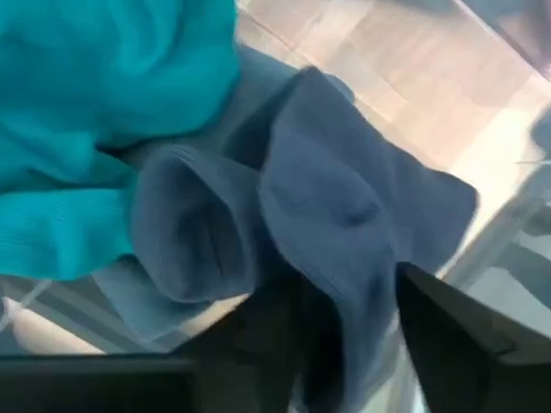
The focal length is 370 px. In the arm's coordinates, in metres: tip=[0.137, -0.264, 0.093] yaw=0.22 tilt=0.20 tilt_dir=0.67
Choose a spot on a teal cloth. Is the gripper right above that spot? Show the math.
Teal cloth: at (80, 76)
Spot straight below the gripper: (346, 274)
Offset right in the image ~ -0.069 m
Offset up in the image ~ 0.056 m
Image right, in the arm's axes = (cos(yaw), sin(yaw)) = (cos(0.22), sin(0.22)) = (0.976, 0.218)
Image up, in the arm's axes = (-sin(yaw), cos(yaw)) = (-0.218, 0.976)
Move = offset right * image right + offset up * image up = -0.069 * (0.976, 0.218) + 0.056 * (-0.218, 0.976) = (-0.080, 0.040) m
Goal = tip + move = (0.137, -0.264) + (-0.080, 0.040) = (0.057, -0.224) m
Length of the move = sqrt((-0.080)**2 + 0.040**2) = 0.089 m
Lined up (within 0.02 m)? 0.089 >= 0.02, so no
